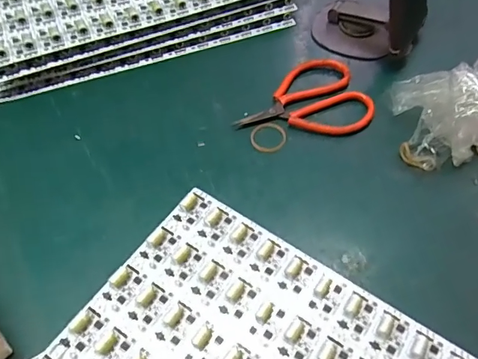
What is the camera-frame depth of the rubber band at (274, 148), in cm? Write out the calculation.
Edges: (250, 137), (286, 137)
True span parallel to the image plane ≈ 3.0 cm
Span in the image = 286 - 250 = 36 px
Focal length ≈ 440 px
Distance = focal length · true span / span in the image = 440 · 3.0 / 36 = 36.7 cm
